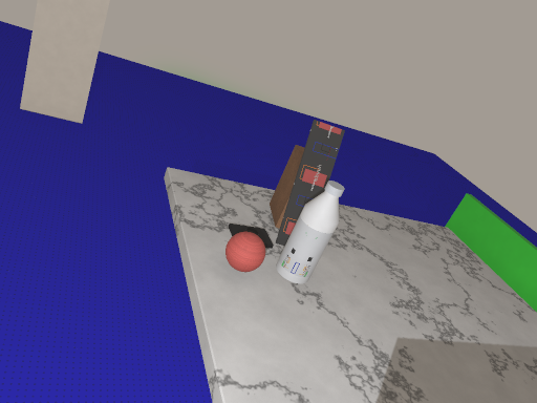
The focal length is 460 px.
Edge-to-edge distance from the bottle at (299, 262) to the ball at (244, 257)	4.3 centimetres
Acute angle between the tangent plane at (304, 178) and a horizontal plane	68°
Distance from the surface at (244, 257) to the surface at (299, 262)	10.5 centimetres
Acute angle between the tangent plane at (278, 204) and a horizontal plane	90°
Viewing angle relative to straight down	66°
